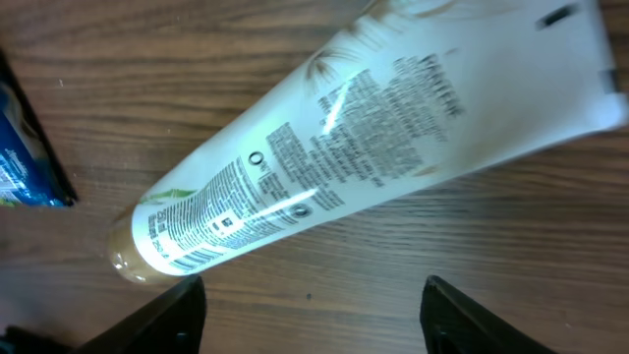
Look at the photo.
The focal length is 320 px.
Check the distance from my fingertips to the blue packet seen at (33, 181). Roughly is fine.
Roughly 8 inches.
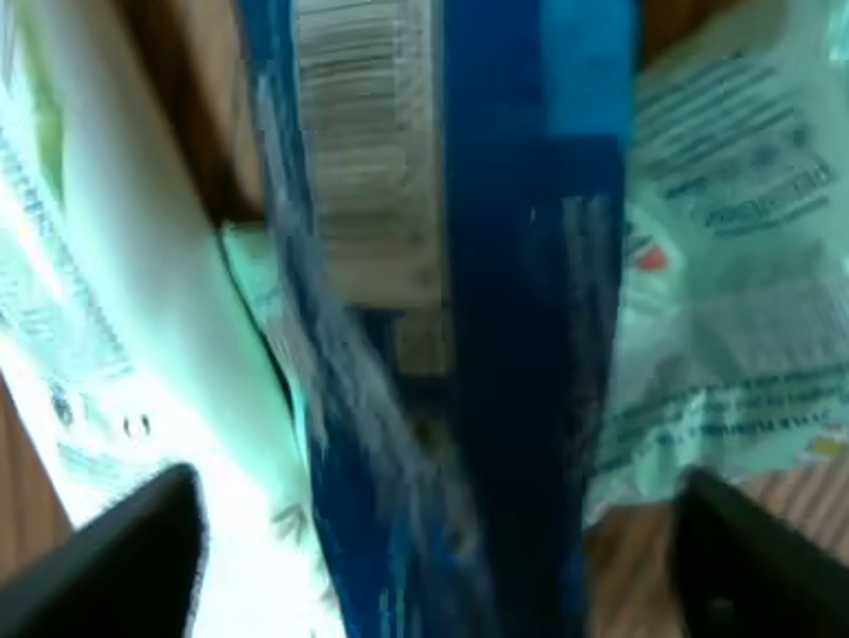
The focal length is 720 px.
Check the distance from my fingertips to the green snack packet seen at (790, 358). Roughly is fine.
Roughly 2 inches.
